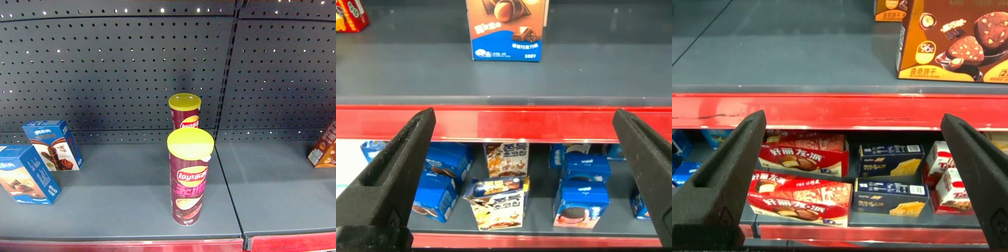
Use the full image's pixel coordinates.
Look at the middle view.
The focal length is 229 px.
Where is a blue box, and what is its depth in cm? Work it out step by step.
Location: (506, 28)
Opposite edges: (470, 31), (542, 31)
Size in pixels = 542 - 470 = 72 px
True size ~ 8.1 cm
Distance = focal length * true size / size in pixels = 229 * 8.1 / 72 = 25.8 cm
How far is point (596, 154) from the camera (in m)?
0.526
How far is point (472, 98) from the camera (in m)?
0.234
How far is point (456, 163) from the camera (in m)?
0.530
